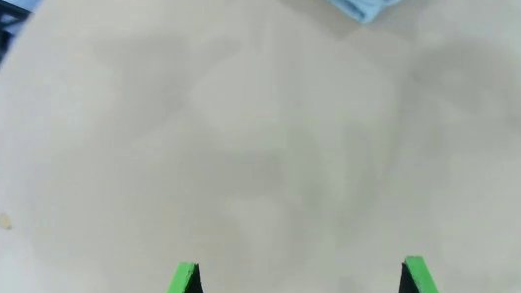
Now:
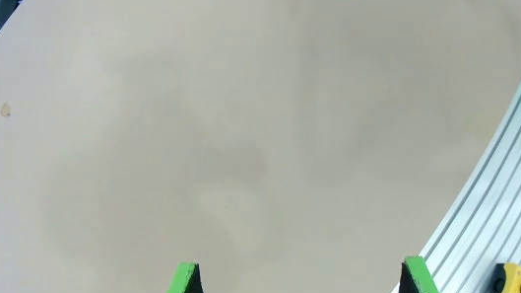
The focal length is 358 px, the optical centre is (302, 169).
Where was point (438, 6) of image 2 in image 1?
[517, 45]
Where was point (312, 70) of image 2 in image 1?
[392, 149]
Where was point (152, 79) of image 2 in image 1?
[189, 179]
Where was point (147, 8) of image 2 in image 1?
[165, 77]
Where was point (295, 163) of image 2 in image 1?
[380, 265]
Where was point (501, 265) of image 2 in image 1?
out of view
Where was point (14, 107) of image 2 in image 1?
[15, 217]
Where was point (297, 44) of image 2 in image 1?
[371, 116]
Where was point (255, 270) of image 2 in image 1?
out of view
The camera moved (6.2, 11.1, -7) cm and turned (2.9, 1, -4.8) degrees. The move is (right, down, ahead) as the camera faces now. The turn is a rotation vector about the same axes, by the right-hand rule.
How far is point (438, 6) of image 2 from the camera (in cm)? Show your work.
Match in image 1: (517, 45)
Lens distortion: too large to triangulate
Estimated depth ≈ 40.3 cm
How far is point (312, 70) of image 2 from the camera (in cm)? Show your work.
Match in image 1: (392, 149)
Lens distortion: small
Without the rotation = (392, 149) rotated by (-2.9, -1, 4.8) degrees = (386, 174)
Parallax in y = 174 - 70 = 104 px
Pixels from centre = 174 - 169 = 5 px
Depth = (focal length * move down - pixels from centre * move ahead) / parallax = (358 * 11.1 - 5 * (-7)) / 104 = (3973.8 - (-35)) / 104 = 4008.8 / 104 = 38.5 cm
